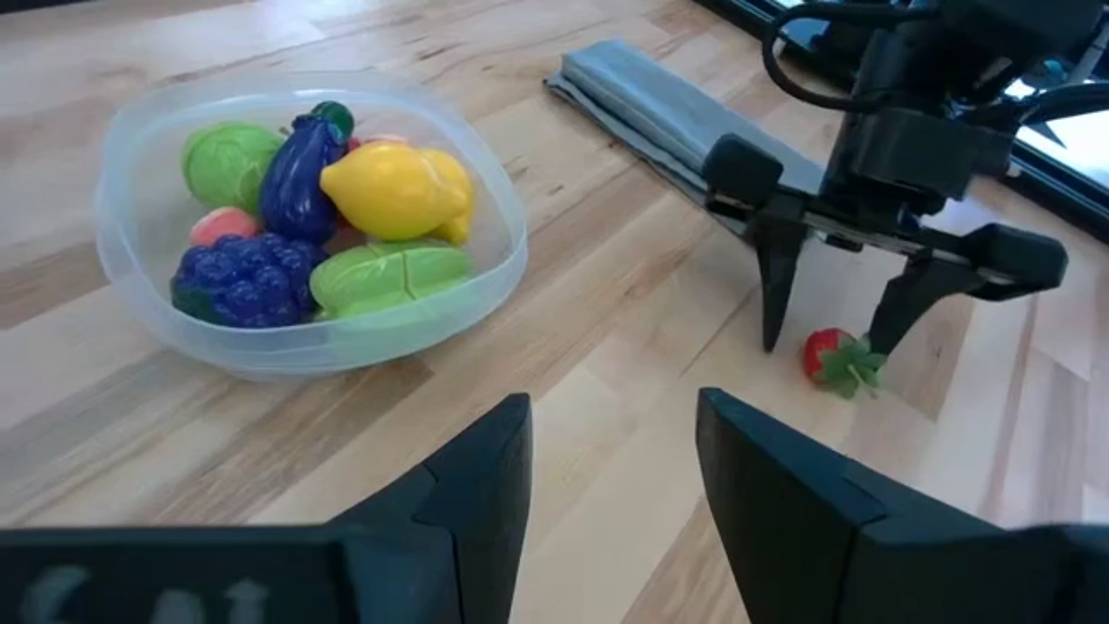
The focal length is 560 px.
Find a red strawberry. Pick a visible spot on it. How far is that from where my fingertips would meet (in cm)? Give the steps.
Where the fingertips would meet: pixel (612, 416), depth ≈ 11.0 cm
Red strawberry: pixel (841, 364), depth ≈ 31.4 cm
Ahead = object depth - fingertip depth = 31.4 - 11.0 = 20.4 cm
Right of the fingertips ≈ 14.8 cm
Down from the fingertips ≈ 0.7 cm
Straight-line distance = √(ahead² + right² + down²) = √(20.4² + 14.8² + 0.7²) = 25.2 cm
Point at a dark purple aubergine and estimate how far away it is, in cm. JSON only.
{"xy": [298, 208], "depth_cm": 24.3}
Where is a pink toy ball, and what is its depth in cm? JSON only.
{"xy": [229, 219], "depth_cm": 24.5}
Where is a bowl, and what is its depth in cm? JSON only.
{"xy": [302, 349], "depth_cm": 20.7}
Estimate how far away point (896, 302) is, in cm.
31.5
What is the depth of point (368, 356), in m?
0.218
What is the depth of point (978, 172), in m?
0.255
